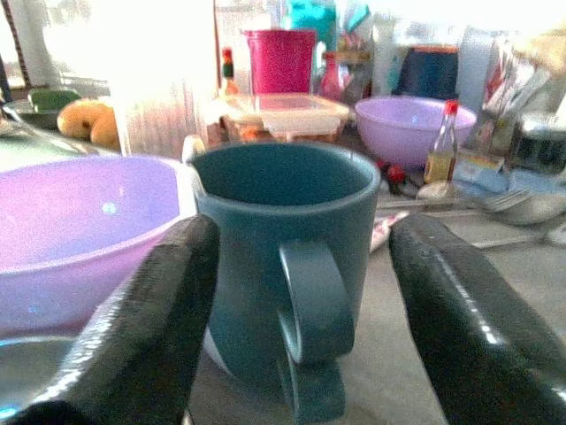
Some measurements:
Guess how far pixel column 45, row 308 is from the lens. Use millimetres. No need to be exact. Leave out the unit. 139
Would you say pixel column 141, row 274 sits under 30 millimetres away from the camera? No
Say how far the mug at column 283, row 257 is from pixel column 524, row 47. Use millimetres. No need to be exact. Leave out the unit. 444
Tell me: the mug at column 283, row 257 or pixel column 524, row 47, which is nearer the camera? mug at column 283, row 257
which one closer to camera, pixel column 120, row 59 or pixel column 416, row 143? pixel column 120, row 59
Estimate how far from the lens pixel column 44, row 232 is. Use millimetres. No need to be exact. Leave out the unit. 210
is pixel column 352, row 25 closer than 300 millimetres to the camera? No
